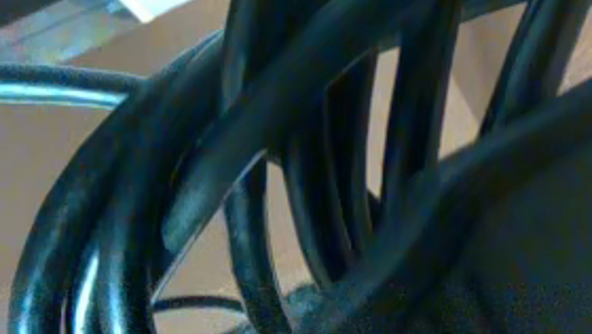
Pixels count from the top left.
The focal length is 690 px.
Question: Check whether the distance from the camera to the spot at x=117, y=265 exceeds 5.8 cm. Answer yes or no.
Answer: yes

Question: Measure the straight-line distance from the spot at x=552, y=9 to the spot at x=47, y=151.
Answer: around 104.9 cm

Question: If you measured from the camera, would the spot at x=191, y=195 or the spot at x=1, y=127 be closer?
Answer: the spot at x=191, y=195

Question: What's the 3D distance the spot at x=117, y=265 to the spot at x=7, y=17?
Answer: around 110.4 cm

